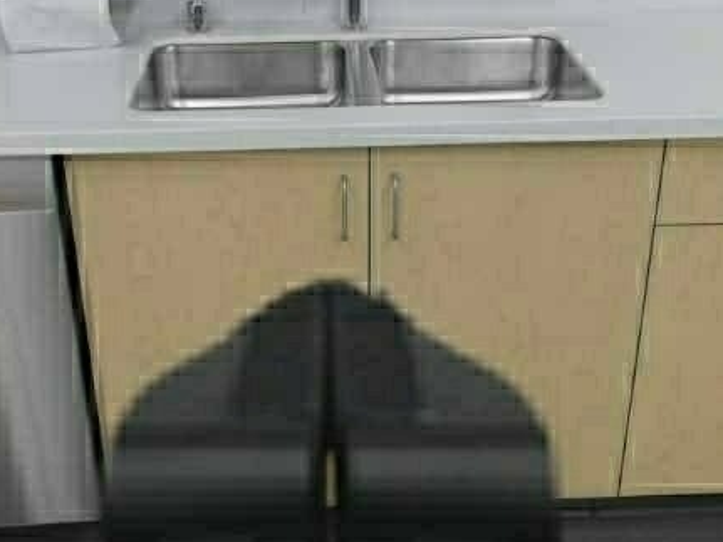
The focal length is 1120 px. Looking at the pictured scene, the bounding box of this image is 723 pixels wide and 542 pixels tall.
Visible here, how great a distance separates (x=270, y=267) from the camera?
166.8cm

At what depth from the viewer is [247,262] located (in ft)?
5.46

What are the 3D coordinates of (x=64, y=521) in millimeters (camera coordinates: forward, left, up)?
(1859, 500, -422)

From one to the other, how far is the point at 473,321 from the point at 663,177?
0.36m

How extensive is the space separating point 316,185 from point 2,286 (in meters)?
0.50

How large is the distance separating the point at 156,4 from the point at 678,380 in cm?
112.1

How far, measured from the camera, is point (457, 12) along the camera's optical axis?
203.2cm

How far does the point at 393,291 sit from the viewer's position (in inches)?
66.74

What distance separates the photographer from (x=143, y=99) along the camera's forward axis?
1.75 meters

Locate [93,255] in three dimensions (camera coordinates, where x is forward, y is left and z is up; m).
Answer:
(1.649, 0.401, 0.023)

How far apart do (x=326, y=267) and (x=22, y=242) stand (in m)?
0.45

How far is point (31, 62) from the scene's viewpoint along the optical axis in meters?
1.82

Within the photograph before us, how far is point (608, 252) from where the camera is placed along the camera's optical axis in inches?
65.84

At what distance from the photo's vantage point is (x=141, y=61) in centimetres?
183.0

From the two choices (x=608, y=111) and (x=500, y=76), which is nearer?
(x=608, y=111)

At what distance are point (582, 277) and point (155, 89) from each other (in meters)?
0.78

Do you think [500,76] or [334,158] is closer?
[334,158]

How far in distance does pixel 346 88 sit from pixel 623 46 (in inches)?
18.58

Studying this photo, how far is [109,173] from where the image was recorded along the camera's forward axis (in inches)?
62.35

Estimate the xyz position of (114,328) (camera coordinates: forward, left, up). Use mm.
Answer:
(1711, 382, -88)
